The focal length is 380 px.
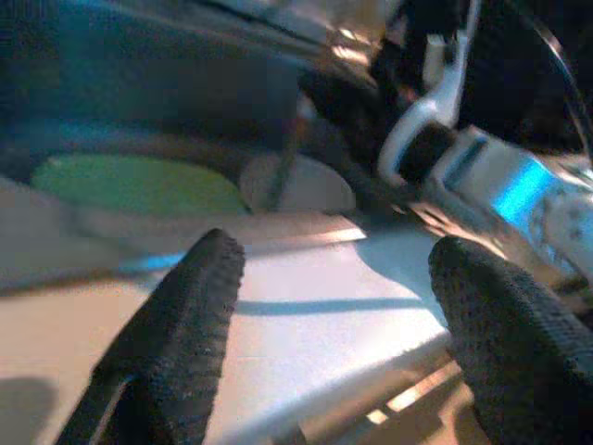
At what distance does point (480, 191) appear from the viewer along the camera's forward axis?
234mm

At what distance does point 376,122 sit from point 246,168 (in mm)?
291

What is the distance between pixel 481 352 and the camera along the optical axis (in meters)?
0.076

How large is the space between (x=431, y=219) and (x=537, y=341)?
0.754 feet

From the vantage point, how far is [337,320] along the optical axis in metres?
0.176

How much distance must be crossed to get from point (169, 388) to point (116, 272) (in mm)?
104

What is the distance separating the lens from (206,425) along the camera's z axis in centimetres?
6.9

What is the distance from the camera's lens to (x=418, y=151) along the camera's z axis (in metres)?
0.253

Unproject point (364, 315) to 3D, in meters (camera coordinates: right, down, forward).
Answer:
(0.031, 0.045, 0.185)

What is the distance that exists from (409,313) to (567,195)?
117 millimetres

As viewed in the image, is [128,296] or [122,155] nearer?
[128,296]

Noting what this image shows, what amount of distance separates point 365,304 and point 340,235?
50 mm

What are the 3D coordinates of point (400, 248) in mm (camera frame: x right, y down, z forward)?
(64, 15, 242)

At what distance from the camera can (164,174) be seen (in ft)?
1.520

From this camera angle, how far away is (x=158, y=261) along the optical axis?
0.520ft

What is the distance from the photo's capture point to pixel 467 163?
241 millimetres

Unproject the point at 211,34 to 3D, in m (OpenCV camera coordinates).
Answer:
(-0.114, -0.243, 0.472)

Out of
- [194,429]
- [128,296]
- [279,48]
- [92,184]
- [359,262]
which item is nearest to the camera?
[194,429]

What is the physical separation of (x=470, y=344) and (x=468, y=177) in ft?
0.600

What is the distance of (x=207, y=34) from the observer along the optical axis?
0.469 m

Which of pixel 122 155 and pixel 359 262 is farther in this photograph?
pixel 122 155

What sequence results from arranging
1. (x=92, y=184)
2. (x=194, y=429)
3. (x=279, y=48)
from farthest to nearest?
(x=279, y=48) → (x=92, y=184) → (x=194, y=429)

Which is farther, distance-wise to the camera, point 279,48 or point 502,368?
point 279,48
